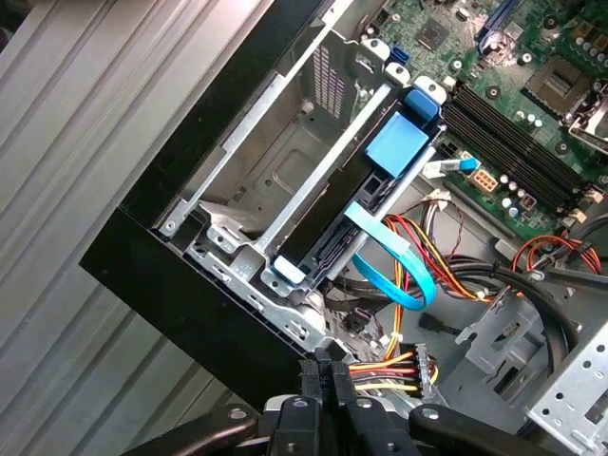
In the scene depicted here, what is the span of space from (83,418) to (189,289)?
0.292m

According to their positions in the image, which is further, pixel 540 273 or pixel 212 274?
pixel 540 273

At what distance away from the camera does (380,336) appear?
0.334m

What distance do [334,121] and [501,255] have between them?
0.189m

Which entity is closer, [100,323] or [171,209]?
[171,209]

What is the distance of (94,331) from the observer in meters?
0.361

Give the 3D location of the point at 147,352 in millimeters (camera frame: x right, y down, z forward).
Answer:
(-150, 115, 359)

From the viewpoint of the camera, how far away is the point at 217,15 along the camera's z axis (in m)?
0.346

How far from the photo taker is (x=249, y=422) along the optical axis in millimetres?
95

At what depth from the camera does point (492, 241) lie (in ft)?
1.084

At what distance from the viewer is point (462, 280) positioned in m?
0.313

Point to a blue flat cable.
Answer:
(415,269)

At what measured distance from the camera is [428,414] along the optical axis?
0.099 metres

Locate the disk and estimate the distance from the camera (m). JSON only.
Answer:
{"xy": [328, 232], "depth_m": 0.192}

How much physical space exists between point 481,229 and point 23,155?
43.6cm

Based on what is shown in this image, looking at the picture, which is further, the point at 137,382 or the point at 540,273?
the point at 137,382

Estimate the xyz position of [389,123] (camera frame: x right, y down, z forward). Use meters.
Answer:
(0.041, -0.054, 0.183)

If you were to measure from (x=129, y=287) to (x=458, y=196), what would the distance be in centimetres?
27.3

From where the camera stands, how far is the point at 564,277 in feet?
0.907
